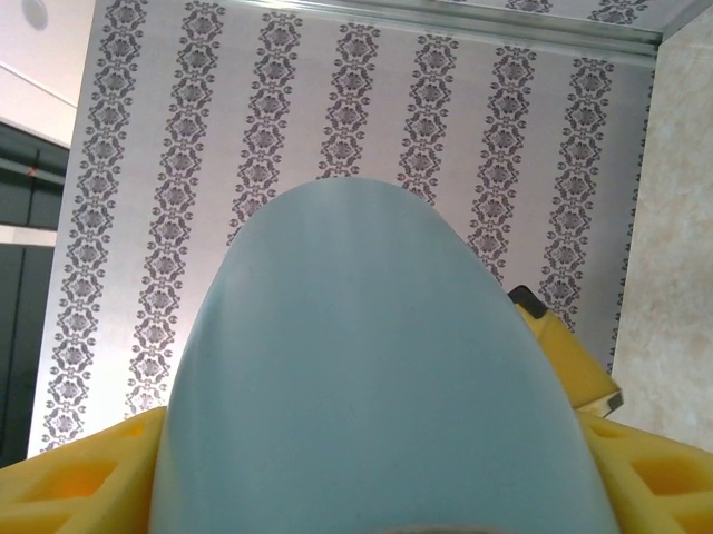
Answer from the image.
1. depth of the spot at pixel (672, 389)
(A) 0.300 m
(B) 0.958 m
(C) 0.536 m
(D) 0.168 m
C
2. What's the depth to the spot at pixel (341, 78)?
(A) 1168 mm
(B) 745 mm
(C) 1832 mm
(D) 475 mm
B
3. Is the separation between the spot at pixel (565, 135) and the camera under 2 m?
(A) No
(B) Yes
B
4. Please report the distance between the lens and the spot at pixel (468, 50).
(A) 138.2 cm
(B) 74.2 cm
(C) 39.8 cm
B
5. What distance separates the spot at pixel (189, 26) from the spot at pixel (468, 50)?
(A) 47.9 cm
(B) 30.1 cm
A
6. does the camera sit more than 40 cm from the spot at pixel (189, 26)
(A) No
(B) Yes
B
